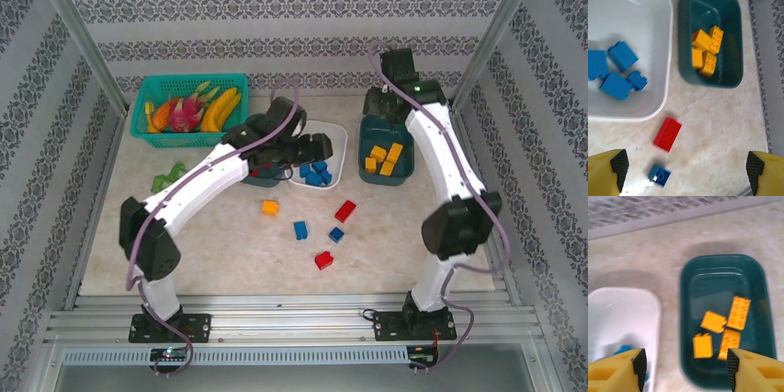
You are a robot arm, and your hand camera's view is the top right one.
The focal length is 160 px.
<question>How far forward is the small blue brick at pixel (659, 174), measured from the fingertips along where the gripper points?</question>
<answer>Close to 142 millimetres.</answer>
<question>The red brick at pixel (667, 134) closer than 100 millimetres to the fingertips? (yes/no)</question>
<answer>no</answer>
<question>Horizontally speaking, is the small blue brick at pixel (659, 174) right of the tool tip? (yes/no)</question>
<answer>no</answer>
